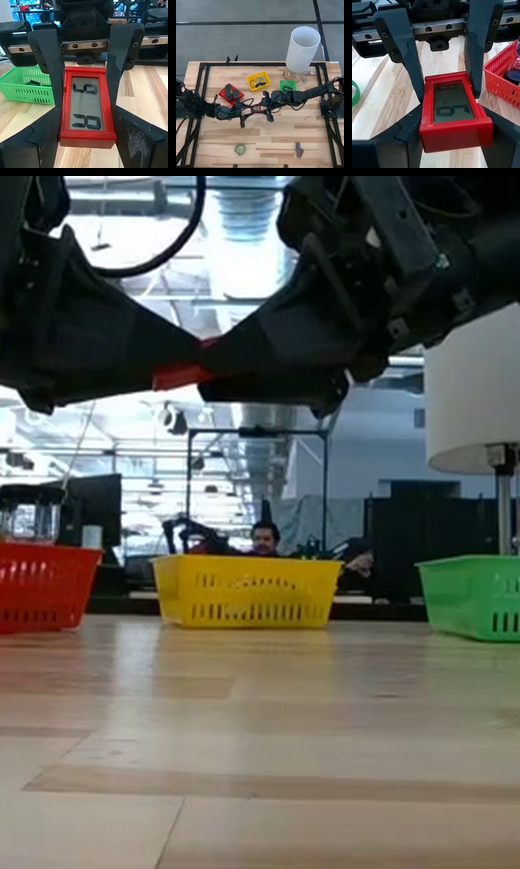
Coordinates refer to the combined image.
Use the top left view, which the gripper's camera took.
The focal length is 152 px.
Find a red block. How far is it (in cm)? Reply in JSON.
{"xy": [86, 107], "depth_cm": 10.5}
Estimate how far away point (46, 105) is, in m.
0.364
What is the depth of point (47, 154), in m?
0.070
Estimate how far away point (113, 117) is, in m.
0.099
